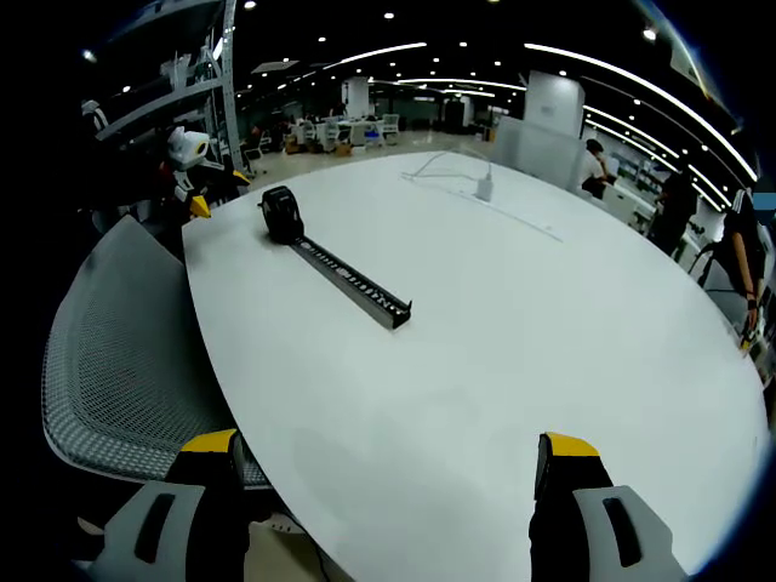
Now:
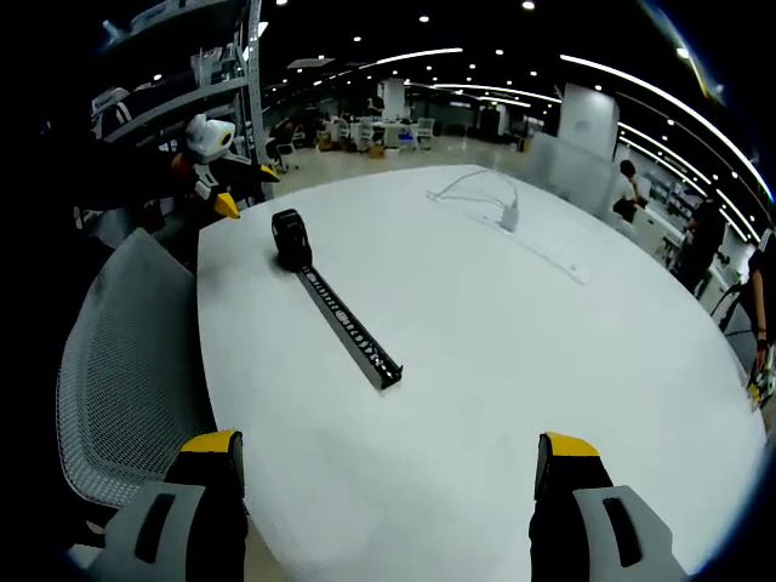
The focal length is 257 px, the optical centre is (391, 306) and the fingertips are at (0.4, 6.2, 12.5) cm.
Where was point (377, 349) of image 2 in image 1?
[383, 294]
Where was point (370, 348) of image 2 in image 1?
[376, 294]
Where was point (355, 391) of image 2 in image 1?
[363, 333]
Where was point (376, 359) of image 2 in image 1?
[383, 302]
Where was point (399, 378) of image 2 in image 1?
[408, 316]
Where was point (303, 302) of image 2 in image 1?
[300, 268]
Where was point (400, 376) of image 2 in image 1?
[409, 314]
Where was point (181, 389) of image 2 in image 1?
[179, 356]
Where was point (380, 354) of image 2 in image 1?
[386, 297]
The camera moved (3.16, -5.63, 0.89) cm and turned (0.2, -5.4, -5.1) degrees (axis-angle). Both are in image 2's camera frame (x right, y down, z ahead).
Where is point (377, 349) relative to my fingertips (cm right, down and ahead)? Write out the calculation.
Same point in image 1: (383, 294)
Lens distortion: small
Corrected for the turn = (383, 294) rotated by (-0.2, 5.4, 5.1) degrees = (408, 295)
Disparity in y = 295 - 349 = -54 px
Pixels from centre = 295 - 306 = -11 px
Depth = (focal length × move down - pixels from centre × move ahead) / disparity = (257 × (-5.63) - (-11) × 0.89) / (-54) = (-1446.91 - (-9.79)) / (-54) = -1437.12 / (-54) = 26.6 cm
Right of the camera = (x - centre x) × depth / focal length = (377 - 391) × 26.6 / 257 = -1.4 cm
Down from the camera = (y - centre y) × depth / focal length = (349 - 306) × 26.6 / 257 = 4.5 cm
Offset = (right, down, depth) - fingertips = (-1.4, 4.5, 26.6) - (0.4, 6.2, 12.5) = (-1.8, -1.7, 14.1) cm
Between the fingers? no
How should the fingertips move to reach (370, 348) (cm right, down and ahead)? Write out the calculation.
Same point in image 1: (376, 294)
Lens distortion: small
Corrected for the turn = (376, 294) rotated by (-0.2, 5.4, 5.1) degrees = (401, 295)
Disparity in y = 295 - 348 = -53 px
Pixels from centre = 295 - 306 = -11 px
Depth = (focal length × move down - pixels from centre × move ahead) / disparity = (257 × (-5.63) - (-11) × 0.89) / (-53) = (-1446.91 - (-9.79)) / (-53) = -1437.12 / (-53) = 27.1 cm
Right of the camera = (x - centre x) × depth / focal length = (370 - 391) × 27.1 / 257 = -2.2 cm
Down from the camera = (y - centre y) × depth / focal length = (348 - 306) × 27.1 / 257 = 4.4 cm
Offset = (right, down, depth) - fingertips = (-2.2, 4.4, 27.1) - (0.4, 6.2, 12.5) = (-2.6, -1.8, 14.6) cm
Between the fingers? no
